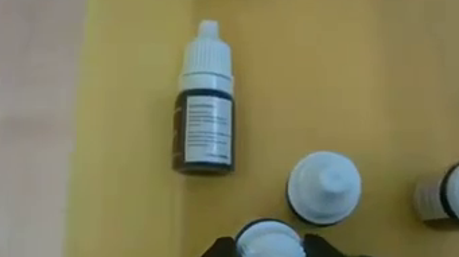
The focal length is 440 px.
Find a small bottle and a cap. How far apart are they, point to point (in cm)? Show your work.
Small bottle: pixel (205, 120), depth ~ 12.6 cm
Cap: pixel (325, 185), depth ~ 11.1 cm
Gap across the image ~ 3.7 cm
Depth gap = 12.6 - 11.1 = 1.5 cm
Total distance = sqrt(gap across the image**2 + depth gap**2) = sqrt(3.7**2 + 1.5**2) = 4.0 cm
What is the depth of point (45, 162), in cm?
14.7
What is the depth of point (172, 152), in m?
0.131
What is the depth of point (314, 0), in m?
0.150
